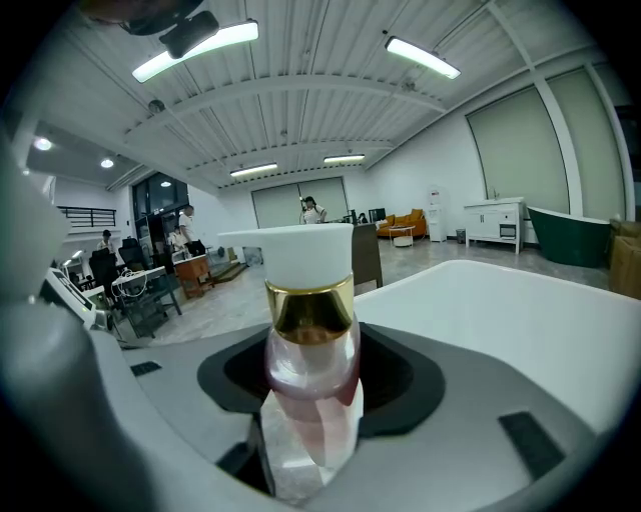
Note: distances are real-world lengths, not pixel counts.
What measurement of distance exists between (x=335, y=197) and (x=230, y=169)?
3337mm

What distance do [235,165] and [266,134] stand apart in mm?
1277

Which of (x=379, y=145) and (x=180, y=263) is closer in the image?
(x=180, y=263)

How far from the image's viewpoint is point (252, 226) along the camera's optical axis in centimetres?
468.9

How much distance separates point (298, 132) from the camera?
8.579 ft

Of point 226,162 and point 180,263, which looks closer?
point 180,263

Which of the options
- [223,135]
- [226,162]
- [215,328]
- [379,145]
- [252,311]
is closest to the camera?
[215,328]

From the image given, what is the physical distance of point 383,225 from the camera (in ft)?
15.148

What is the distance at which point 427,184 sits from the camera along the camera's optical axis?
306.5 centimetres

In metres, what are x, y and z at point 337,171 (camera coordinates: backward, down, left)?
(-4.925, -2.855, -0.512)

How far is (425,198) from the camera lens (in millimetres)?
3248

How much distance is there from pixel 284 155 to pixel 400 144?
117.30 inches

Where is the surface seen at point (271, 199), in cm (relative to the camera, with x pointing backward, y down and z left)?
(-471.2, -176.2, 166.5)

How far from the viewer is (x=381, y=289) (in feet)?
1.553

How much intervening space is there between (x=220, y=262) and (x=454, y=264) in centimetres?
558.1

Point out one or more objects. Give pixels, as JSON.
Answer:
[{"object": "bottle", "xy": [308, 350]}]

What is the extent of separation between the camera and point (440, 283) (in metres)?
0.490

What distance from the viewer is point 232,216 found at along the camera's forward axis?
451.1 centimetres
